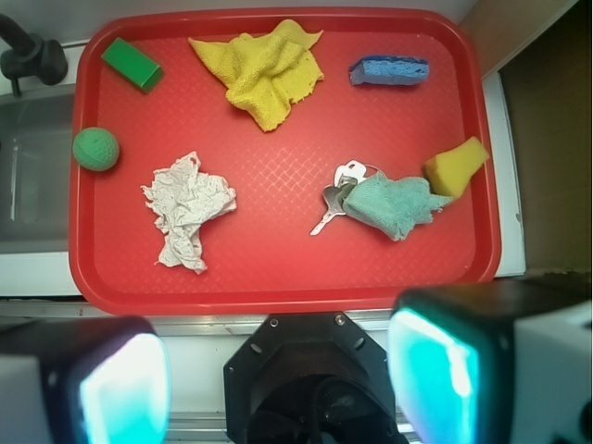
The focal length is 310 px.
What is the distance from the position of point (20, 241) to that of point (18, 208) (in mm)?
36

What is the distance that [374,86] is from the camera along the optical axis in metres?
0.306

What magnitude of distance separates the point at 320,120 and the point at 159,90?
16.8 centimetres

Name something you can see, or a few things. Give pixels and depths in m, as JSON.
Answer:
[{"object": "red tray", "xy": [279, 283], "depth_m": 0.293}, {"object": "white tissue wad", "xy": [185, 208], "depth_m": 0.269}, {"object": "yellow cloth", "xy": [264, 67], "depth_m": 0.276}]

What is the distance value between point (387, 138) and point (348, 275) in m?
0.142

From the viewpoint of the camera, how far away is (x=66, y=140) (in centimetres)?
31.4

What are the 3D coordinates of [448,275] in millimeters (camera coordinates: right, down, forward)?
(165, 48, 296)

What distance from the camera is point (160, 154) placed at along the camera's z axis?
0.302 metres

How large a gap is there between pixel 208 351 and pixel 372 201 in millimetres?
212

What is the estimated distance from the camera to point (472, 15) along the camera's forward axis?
0.289 m

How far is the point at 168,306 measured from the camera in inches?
11.10

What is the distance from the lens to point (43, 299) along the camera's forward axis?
12.01 inches

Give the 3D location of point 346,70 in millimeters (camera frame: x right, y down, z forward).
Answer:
(67, -159, 307)

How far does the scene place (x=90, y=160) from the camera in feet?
0.901

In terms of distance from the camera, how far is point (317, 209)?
29.7 cm
